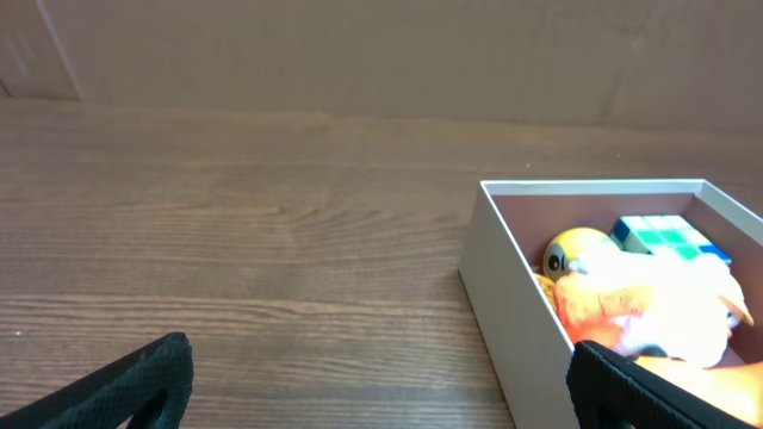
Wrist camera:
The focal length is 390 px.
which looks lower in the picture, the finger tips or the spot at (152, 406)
The spot at (152, 406).
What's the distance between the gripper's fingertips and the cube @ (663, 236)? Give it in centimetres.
Roughly 30.7 cm.
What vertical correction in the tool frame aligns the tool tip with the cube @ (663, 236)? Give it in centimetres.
Down 7.6 cm.
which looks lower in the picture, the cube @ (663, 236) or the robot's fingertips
The robot's fingertips.
